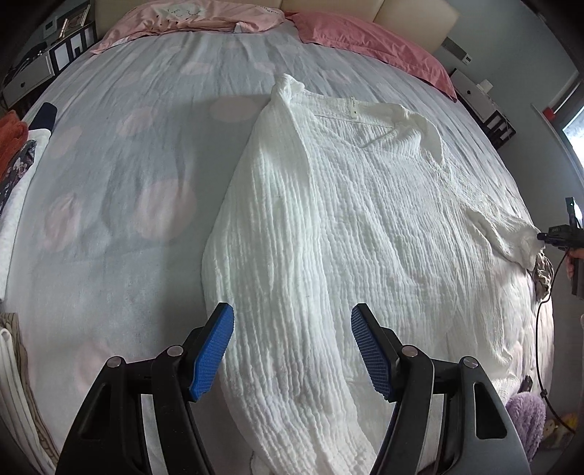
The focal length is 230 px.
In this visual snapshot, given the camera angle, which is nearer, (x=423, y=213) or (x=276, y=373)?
(x=276, y=373)

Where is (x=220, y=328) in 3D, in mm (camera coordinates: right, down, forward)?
(-35, 40, 100)

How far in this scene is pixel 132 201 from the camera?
0.623ft

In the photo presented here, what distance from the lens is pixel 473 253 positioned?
11.04 inches

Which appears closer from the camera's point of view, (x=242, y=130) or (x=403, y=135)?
(x=242, y=130)

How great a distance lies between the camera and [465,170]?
387 millimetres

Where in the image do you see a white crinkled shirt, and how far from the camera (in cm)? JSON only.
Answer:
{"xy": [329, 227], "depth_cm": 23.4}

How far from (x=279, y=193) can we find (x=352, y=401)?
0.627ft

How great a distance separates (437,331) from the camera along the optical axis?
8.21 inches

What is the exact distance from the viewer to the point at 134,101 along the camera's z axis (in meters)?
0.24

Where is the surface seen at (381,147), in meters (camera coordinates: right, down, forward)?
(0.142, -0.158, 0.311)

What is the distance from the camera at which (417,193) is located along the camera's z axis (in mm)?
294

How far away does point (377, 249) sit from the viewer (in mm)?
236

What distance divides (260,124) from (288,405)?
27.9 cm

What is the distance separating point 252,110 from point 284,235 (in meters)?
0.22

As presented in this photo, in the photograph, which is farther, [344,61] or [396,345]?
[344,61]

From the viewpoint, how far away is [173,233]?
0.624 feet

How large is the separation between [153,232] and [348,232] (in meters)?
0.20
